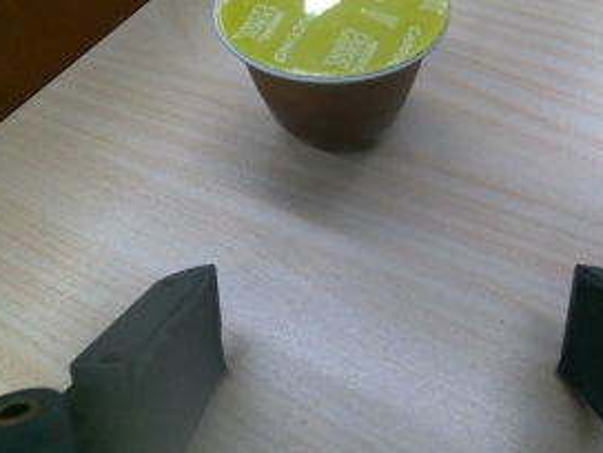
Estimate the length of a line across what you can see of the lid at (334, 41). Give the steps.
True size ~ 4.5 cm
Opposite edges: (225, 41), (437, 41)
Size in the image = 437 - 225 = 212 px
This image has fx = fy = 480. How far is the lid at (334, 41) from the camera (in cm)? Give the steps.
Distance = focal length * true size / size in the image = 480 * 4.5 / 212 = 10.2 cm
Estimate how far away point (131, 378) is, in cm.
6.0
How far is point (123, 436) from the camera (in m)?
0.061
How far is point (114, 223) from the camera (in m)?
0.123
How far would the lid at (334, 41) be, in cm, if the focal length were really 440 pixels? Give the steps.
Distance = focal length * true size / size in the image = 440 * 4.5 / 212 = 9.3 cm
